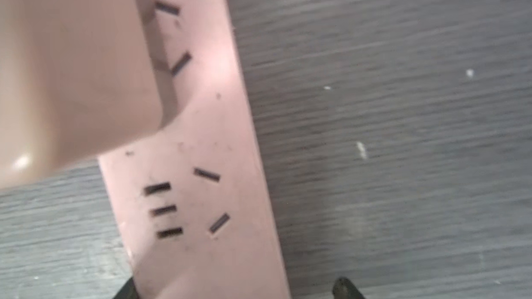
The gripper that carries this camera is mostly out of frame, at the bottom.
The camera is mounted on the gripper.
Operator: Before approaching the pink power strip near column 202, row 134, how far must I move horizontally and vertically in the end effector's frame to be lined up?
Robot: 0.014 meters to the left / 0.051 meters up
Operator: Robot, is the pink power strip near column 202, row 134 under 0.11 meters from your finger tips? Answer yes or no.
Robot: Yes
